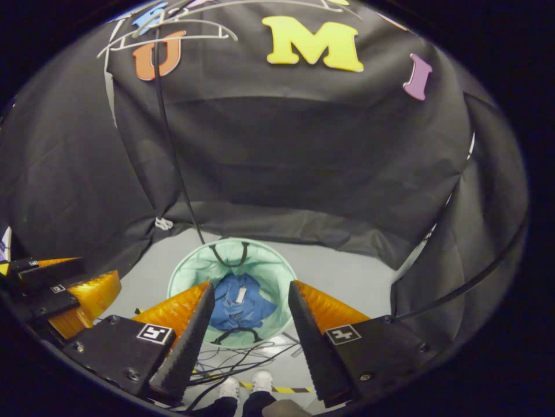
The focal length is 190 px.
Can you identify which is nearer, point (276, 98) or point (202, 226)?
point (276, 98)

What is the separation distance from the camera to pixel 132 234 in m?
0.911

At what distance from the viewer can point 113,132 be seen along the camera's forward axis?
0.591 meters

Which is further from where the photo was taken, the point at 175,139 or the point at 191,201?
the point at 191,201

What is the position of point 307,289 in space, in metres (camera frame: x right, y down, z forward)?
(0.026, 0.074, 0.137)

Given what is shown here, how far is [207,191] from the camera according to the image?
918 mm

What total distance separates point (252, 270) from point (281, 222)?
505mm

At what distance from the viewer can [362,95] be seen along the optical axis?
50.9cm

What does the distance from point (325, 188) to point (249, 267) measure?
543 millimetres

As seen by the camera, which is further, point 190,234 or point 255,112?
point 190,234

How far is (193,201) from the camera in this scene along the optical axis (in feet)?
3.247

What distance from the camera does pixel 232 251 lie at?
53.0cm

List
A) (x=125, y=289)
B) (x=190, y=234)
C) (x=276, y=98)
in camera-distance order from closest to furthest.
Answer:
(x=276, y=98), (x=125, y=289), (x=190, y=234)

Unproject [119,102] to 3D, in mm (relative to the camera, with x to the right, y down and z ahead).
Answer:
(-802, -668, 532)

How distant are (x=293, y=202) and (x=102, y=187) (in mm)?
1061

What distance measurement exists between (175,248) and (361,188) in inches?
44.11

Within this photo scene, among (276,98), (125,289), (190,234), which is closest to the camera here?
(276,98)

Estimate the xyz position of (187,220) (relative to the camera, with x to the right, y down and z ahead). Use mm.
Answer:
(-582, 86, 1084)

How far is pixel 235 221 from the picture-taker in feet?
3.517

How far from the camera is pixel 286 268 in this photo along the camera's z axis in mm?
456

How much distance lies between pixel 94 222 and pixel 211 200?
0.737 m

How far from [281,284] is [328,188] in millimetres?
575

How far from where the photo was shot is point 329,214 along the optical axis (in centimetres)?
100.2
